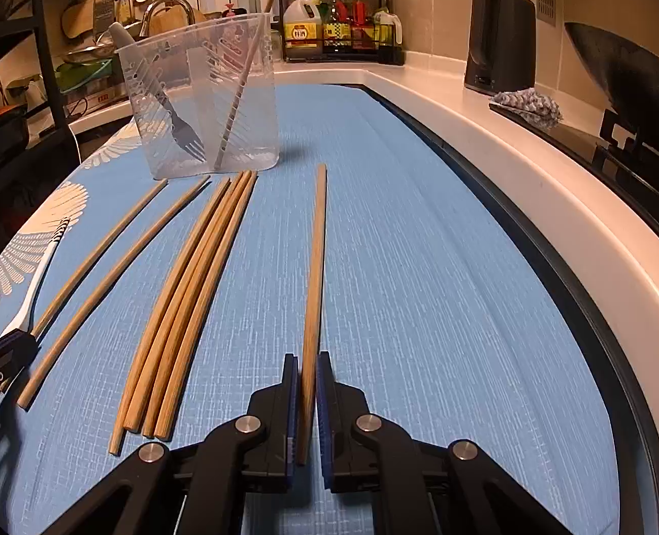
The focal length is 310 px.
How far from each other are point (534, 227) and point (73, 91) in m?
1.420

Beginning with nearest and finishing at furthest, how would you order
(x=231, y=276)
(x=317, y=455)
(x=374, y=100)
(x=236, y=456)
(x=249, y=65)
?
(x=236, y=456) → (x=317, y=455) → (x=231, y=276) → (x=249, y=65) → (x=374, y=100)

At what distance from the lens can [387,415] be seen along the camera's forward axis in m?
0.112

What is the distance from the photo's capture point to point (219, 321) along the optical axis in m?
0.147

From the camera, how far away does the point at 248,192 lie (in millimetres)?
245

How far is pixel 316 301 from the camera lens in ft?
0.514

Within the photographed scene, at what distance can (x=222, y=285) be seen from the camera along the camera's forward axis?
16.7 centimetres

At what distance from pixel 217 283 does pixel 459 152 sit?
0.263 metres

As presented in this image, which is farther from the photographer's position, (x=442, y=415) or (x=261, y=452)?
(x=442, y=415)

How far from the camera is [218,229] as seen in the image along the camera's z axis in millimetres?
203

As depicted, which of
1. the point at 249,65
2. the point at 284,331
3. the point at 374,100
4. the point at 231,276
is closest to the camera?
the point at 284,331

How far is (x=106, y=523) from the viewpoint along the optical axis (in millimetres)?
37

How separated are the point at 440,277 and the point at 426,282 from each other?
1.1cm

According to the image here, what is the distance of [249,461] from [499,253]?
0.197 metres

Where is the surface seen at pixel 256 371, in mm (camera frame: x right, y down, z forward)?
(-31, 45, 127)

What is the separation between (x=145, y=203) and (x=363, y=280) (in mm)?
213

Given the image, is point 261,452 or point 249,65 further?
point 249,65

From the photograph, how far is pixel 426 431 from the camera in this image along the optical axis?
4.16 inches

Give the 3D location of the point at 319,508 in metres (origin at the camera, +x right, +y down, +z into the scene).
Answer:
(-0.002, 0.082, 0.083)

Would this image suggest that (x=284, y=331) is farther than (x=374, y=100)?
No

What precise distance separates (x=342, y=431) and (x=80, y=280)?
0.679ft

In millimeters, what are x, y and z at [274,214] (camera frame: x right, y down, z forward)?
(-39, -38, 221)

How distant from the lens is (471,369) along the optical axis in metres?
0.126
